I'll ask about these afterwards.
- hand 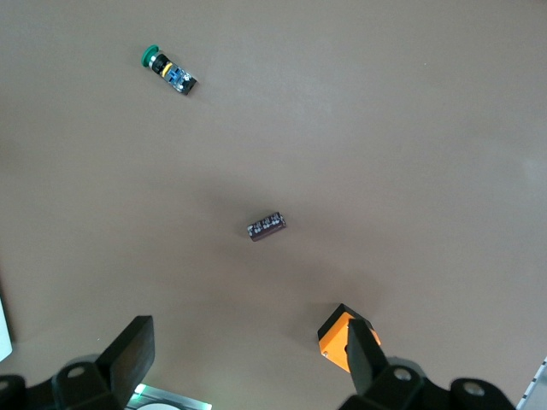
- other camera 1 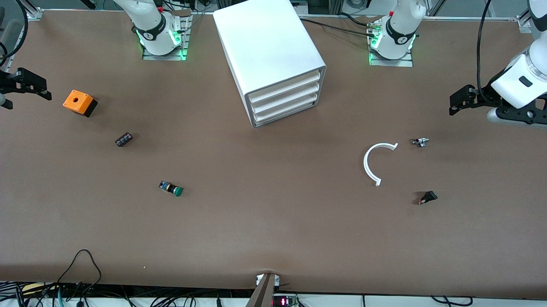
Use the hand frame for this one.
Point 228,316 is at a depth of 616 mm.
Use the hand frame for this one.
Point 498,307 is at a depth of 603 mm.
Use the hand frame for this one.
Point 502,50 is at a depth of 514 mm.
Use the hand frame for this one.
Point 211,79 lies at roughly 531 mm from the camera.
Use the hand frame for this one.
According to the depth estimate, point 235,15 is 511 mm from the camera.
